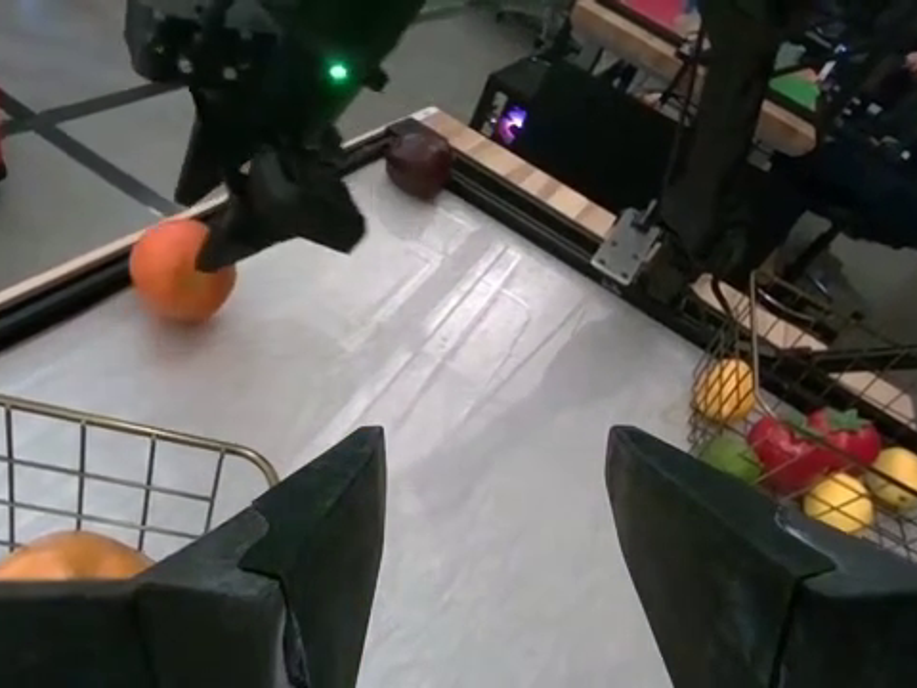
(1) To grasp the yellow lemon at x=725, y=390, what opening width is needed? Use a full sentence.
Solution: The real-world width of the yellow lemon at x=725, y=390 is close to 6.0 cm.
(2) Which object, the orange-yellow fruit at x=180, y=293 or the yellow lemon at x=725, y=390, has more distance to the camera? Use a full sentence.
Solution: In this photo, of the orange-yellow fruit at x=180, y=293 and the yellow lemon at x=725, y=390, the more distant one is the yellow lemon.
